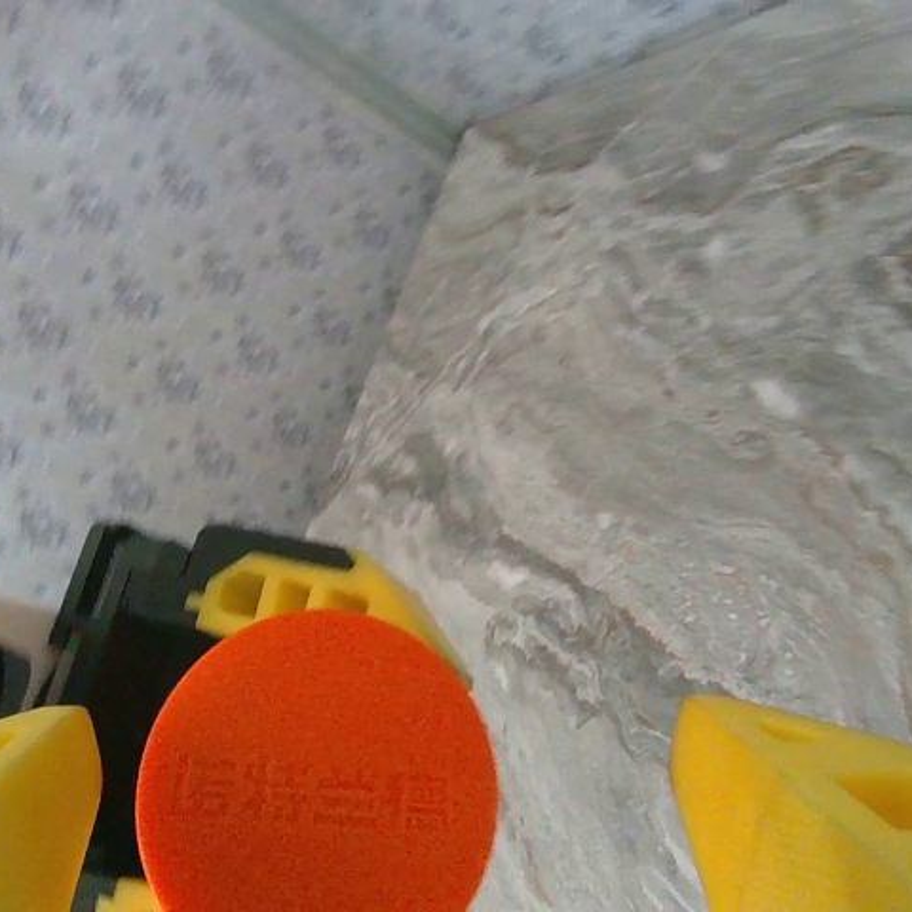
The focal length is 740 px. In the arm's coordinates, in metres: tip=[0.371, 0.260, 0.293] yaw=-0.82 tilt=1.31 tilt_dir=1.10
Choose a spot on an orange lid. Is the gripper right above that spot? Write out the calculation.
Orange lid: pixel (318, 774)
Going straight down, the gripper lands at: (444, 752)
Gap right in the image ≈ -0.013 m
Gap up in the image ≈ -0.002 m
Image right, in the arm's axes = (cos(yaw), sin(yaw)) = (cos(-0.82), sin(-0.82)) = (0.682, -0.731)
Image up, in the arm's axes = (-sin(yaw), cos(yaw)) = (0.731, 0.682)
Move = gap right × image right + gap up × image up = -0.013 × (0.682, -0.731) + (-0.002) × (0.731, 0.682) = (-0.010, 0.008) m
New position = tip + move = (0.371, 0.260) + (-0.010, 0.008) = (0.361, 0.268) m
Length of the move = √((-0.010)² + 0.008²) = 0.013 m
Lined up (within 0.02 m)? 0.013 < 0.02, so yes
